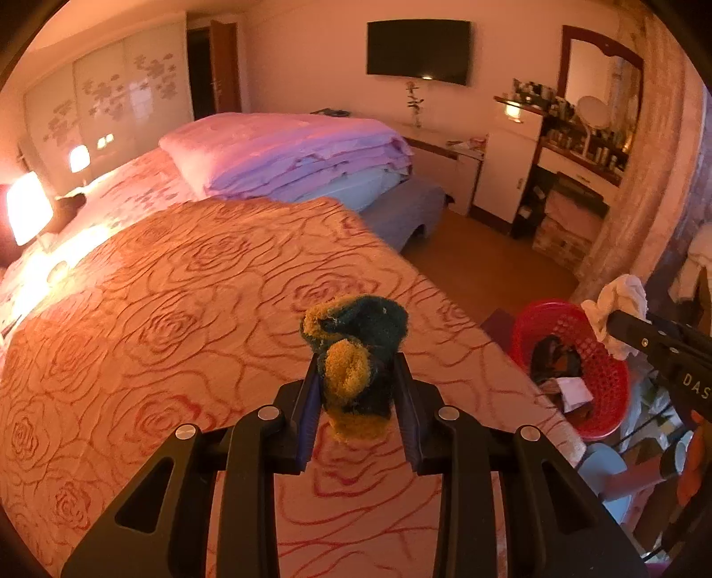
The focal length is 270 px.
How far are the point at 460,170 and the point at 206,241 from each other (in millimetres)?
1528

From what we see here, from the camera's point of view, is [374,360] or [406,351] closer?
[374,360]

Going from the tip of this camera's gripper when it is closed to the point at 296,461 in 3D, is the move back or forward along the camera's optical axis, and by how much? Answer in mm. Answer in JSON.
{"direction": "back", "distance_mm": 69}

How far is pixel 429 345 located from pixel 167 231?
419mm

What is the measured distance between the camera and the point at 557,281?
117.0 cm

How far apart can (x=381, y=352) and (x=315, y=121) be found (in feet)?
3.885

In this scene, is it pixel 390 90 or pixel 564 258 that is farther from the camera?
pixel 390 90

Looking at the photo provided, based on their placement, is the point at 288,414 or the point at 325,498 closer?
the point at 288,414

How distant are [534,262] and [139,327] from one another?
1.609m

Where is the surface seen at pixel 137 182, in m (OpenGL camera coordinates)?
(-1.075, 0.558, -0.943)

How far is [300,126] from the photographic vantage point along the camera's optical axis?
0.880 m

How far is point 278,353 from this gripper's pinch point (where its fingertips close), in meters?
0.092

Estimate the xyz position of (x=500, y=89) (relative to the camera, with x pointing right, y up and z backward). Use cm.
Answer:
(93.9, 134.8, -121.4)

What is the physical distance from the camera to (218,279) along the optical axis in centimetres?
25.5

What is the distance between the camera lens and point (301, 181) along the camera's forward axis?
0.780 m

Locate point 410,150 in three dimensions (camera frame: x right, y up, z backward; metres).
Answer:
(0.246, 0.655, -1.097)

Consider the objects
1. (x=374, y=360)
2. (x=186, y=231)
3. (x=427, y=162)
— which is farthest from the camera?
(x=427, y=162)

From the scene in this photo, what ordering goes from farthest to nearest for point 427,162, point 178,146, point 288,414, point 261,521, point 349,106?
point 349,106
point 427,162
point 178,146
point 288,414
point 261,521

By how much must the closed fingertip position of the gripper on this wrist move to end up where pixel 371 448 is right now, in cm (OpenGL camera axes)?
(1.0, -6.1, -2.2)

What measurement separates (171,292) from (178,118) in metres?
3.631

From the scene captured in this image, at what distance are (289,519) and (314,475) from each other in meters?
0.034

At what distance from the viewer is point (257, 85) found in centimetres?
288.0

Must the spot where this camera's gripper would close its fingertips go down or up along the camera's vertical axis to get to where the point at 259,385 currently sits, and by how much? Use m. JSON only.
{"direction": "down", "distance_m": 0.029}

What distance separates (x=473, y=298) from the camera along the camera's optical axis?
1080 mm

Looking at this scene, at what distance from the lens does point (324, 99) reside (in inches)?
91.34

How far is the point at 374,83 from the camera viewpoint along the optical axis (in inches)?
72.21

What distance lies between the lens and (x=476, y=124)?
150.1 centimetres
